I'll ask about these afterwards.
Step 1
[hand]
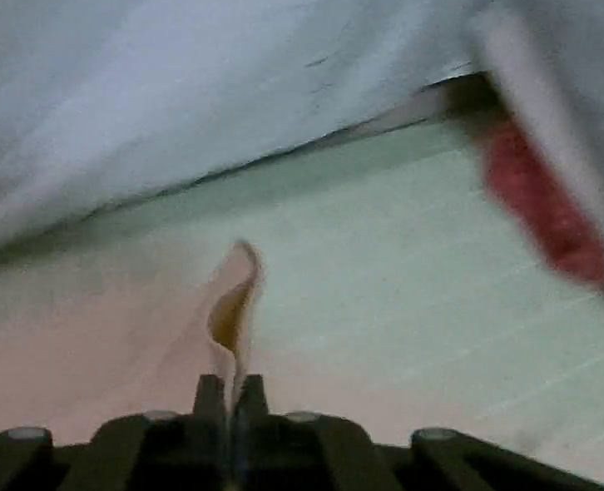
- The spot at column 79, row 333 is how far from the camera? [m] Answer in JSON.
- {"result_m": 0.358}
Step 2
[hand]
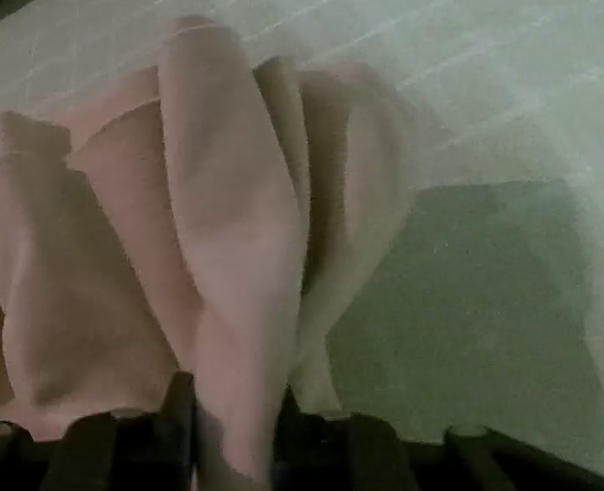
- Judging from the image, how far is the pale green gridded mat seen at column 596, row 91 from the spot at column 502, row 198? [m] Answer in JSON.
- {"result_m": 0.083}
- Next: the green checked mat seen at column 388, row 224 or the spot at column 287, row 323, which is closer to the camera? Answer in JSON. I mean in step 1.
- {"result": "spot at column 287, row 323"}
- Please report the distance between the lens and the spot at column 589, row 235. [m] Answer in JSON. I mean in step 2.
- {"result_m": 0.245}
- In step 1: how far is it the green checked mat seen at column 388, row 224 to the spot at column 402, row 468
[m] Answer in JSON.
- {"result_m": 0.323}
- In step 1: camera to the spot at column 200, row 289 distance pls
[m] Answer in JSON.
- {"result_m": 0.378}
